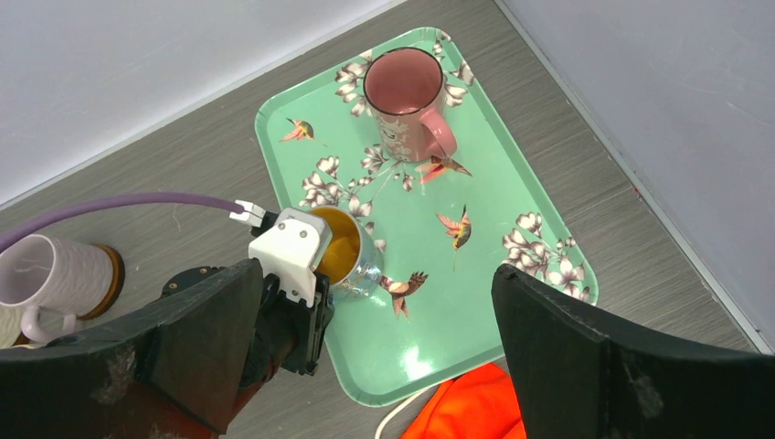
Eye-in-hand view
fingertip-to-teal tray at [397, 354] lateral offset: 2.0 centimetres to the right.
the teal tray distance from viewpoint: 45.6 centimetres.
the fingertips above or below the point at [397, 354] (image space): Above.
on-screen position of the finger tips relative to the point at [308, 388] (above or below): Above.
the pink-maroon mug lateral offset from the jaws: 3.0 centimetres to the right.
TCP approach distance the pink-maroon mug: 33.4 centimetres.
